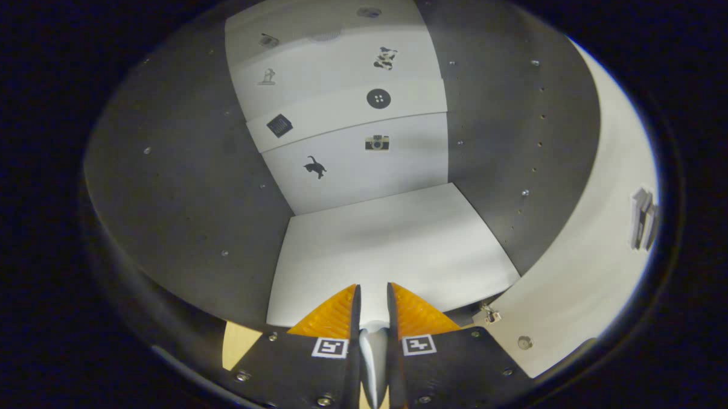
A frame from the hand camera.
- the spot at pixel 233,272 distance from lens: 18.6cm
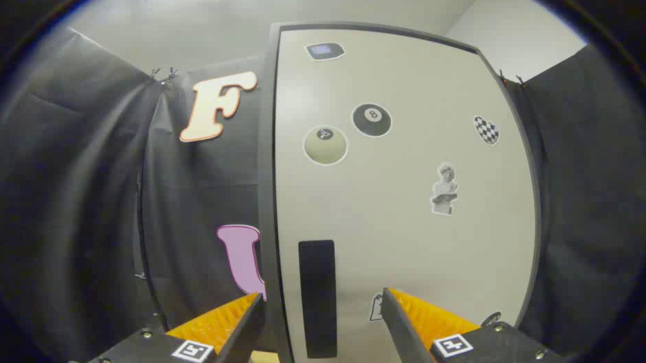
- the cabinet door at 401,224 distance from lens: 17.0cm
